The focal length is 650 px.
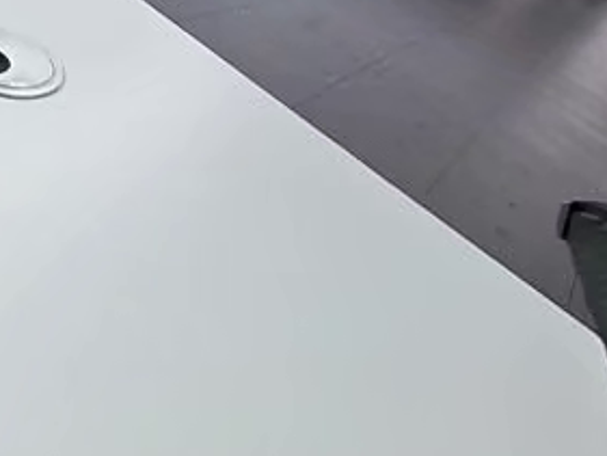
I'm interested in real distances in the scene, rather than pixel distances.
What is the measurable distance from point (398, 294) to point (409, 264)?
2.7 centimetres

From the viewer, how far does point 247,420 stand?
0.230 m

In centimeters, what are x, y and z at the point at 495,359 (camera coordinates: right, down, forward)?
(8.9, 6.1, 32.3)

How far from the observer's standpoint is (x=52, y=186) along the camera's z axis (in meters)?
0.264

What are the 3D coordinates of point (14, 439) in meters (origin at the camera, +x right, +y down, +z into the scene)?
(-0.082, 0.060, 0.186)

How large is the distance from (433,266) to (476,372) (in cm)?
6.4

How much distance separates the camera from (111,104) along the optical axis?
0.324 metres

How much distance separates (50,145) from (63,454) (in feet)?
0.470

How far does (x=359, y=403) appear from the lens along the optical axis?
0.261 meters

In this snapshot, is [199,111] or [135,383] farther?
[199,111]

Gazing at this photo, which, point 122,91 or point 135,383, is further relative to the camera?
point 122,91

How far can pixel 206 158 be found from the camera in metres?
0.329

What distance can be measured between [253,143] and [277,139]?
0.021 metres

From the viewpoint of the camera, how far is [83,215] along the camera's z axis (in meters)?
0.261

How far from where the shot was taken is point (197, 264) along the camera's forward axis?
273 mm

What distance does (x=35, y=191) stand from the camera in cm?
25.7

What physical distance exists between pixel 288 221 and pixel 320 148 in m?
0.086

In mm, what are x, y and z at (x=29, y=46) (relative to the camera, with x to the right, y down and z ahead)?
(-143, -94, 325)

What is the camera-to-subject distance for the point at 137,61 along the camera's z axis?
36.6 cm

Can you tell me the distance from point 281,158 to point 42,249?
6.28 inches
